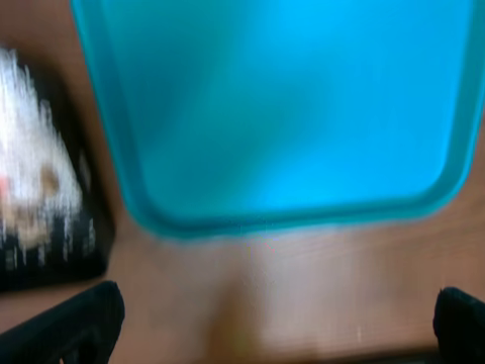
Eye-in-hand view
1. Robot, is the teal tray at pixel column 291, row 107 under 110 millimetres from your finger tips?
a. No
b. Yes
a.
